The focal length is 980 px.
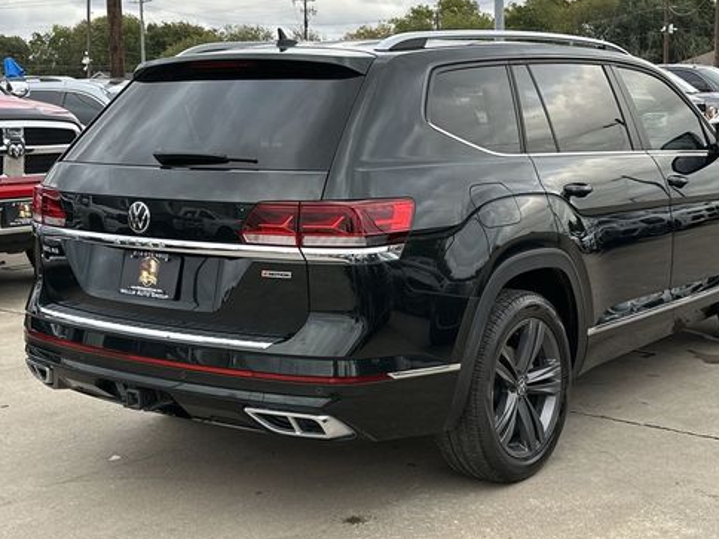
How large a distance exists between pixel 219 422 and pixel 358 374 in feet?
1.91

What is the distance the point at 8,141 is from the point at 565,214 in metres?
5.17

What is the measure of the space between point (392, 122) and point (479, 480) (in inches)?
59.0

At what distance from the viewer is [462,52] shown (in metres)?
4.01

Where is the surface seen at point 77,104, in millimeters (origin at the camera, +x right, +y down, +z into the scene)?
(-3991, -2342, 14139)

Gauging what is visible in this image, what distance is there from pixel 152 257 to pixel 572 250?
1.73m

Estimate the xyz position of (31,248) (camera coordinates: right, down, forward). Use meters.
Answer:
(-2.61, -0.17, 7.98)

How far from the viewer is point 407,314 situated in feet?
11.1

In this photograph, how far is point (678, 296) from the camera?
503cm

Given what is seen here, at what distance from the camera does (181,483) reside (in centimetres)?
412

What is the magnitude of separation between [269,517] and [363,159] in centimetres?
141

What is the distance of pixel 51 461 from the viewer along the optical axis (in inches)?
174

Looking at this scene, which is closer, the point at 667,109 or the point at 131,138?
the point at 131,138

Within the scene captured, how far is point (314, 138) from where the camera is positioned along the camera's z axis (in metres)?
3.48

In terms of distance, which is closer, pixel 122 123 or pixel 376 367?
pixel 376 367

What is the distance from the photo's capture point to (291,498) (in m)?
3.94

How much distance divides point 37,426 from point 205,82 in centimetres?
202

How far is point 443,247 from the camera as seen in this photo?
11.4 feet

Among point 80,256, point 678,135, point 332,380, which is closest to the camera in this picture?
point 332,380

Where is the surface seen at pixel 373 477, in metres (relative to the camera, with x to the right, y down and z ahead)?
(0.06, 0.87, 4.13)

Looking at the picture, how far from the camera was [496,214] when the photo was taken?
12.2ft

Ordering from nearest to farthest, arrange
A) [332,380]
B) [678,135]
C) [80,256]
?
1. [332,380]
2. [80,256]
3. [678,135]

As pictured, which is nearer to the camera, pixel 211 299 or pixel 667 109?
pixel 211 299
